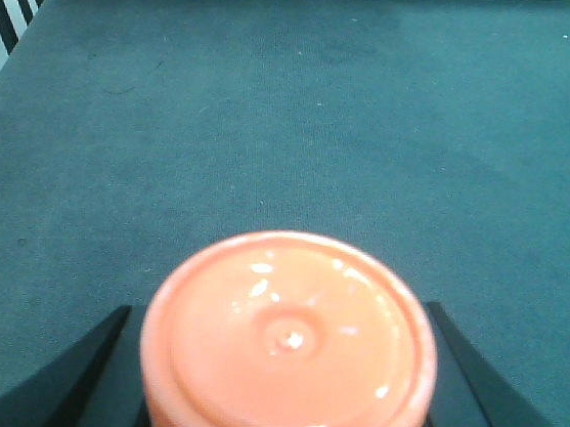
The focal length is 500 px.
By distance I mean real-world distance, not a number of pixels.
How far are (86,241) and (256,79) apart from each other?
30.6cm

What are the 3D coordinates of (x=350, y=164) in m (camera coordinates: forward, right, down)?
(0.559, 0.072, -0.054)

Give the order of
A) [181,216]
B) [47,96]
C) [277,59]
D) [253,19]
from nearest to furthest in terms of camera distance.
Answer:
[181,216] < [47,96] < [277,59] < [253,19]

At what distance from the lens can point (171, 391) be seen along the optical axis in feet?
0.250

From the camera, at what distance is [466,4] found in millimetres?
794

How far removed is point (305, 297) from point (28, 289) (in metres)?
0.426

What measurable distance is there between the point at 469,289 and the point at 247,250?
40.4 centimetres

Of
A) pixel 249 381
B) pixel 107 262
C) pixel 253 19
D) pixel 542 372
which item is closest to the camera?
pixel 249 381

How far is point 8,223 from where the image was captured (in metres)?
0.495

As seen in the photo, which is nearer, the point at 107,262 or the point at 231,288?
the point at 231,288

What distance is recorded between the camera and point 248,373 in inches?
3.15

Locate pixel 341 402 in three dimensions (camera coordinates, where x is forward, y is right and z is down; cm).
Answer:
(7.7, 0.8, 2.8)

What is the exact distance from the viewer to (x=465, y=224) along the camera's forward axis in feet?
1.669

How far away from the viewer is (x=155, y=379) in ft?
0.255

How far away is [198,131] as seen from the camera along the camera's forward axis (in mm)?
587

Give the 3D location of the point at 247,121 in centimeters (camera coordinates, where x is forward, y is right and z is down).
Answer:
(60.2, -4.5, -11.0)

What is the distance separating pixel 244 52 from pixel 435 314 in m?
0.642

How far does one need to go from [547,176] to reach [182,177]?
1.285ft

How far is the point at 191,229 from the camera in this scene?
0.492 metres

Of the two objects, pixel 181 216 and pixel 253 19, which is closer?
pixel 181 216

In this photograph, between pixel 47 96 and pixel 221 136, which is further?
pixel 47 96

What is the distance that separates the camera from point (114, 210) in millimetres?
507

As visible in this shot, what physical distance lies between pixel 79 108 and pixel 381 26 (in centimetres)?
44.2
